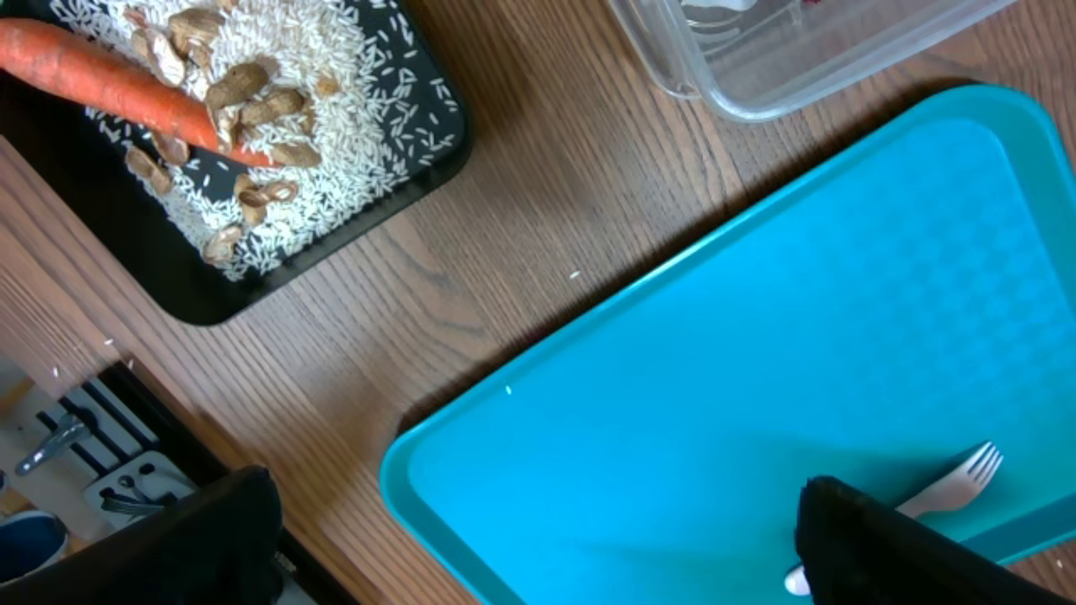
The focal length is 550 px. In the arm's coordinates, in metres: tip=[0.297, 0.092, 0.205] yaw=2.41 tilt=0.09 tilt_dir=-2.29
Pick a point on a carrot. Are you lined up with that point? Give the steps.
Carrot: pixel (61, 64)
Going straight down, the gripper lands at: (540, 226)
Offset right in the image ≈ -0.218 m
Offset up in the image ≈ 0.078 m
Image right, in the arm's axes = (cos(yaw), sin(yaw)) = (cos(2.41), sin(2.41)) = (-0.744, 0.668)
Image up, in the arm's axes = (-sin(yaw), cos(yaw)) = (-0.668, -0.744)
Move = offset right * image right + offset up * image up = -0.218 * (-0.744, 0.668) + 0.078 * (-0.668, -0.744) = (0.110, -0.204) m
New position = tip + move = (0.297, 0.092) + (0.110, -0.204) = (0.407, -0.112) m
Distance to move = sqrt(0.110^2 + (-0.204)^2) = 0.232 m
Lined up (within 0.02 m)? 0.232 >= 0.02, so no
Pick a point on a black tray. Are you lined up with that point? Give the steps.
Black tray: pixel (46, 126)
Going straight down, the gripper lands at: (540, 226)
Offset right in the image ≈ -0.249 m
Offset up in the image ≈ 0.050 m
Image right, in the arm's axes = (cos(yaw), sin(yaw)) = (cos(2.41), sin(2.41)) = (-0.744, 0.668)
Image up, in the arm's axes = (-sin(yaw), cos(yaw)) = (-0.668, -0.744)
Move = offset right * image right + offset up * image up = -0.249 * (-0.744, 0.668) + 0.050 * (-0.668, -0.744) = (0.152, -0.204) m
New position = tip + move = (0.297, 0.092) + (0.152, -0.204) = (0.449, -0.112) m
Distance to move = sqrt(0.152^2 + (-0.204)^2) = 0.254 m
Lined up (within 0.02 m)? 0.254 >= 0.02, so no
